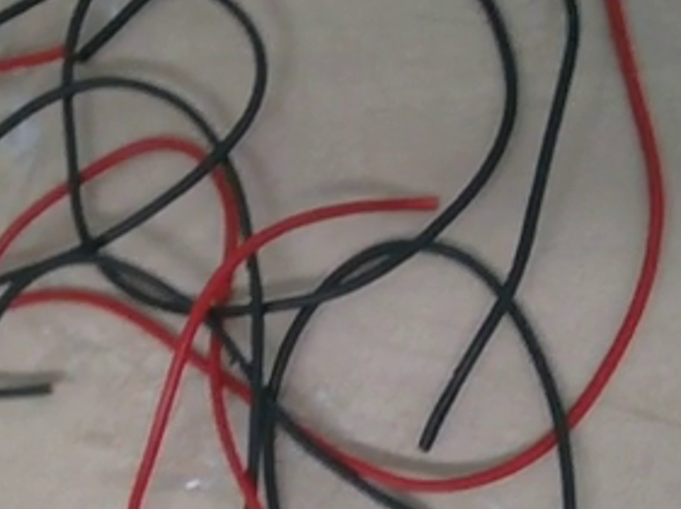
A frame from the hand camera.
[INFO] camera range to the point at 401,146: 245 millimetres
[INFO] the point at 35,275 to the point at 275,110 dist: 79 millimetres
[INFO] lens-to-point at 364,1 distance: 252 millimetres
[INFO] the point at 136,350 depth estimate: 253 millimetres
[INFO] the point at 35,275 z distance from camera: 256 millimetres
